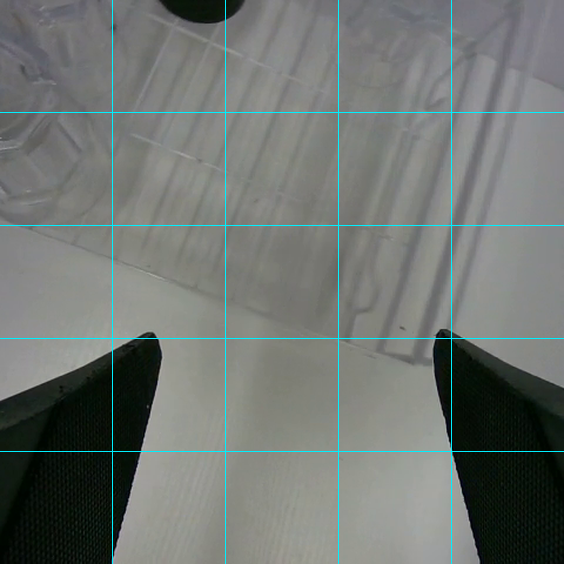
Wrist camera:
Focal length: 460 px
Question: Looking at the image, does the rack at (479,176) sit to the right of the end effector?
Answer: Yes.

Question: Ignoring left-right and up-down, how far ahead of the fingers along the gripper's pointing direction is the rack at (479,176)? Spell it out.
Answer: Twenty-six centimetres.

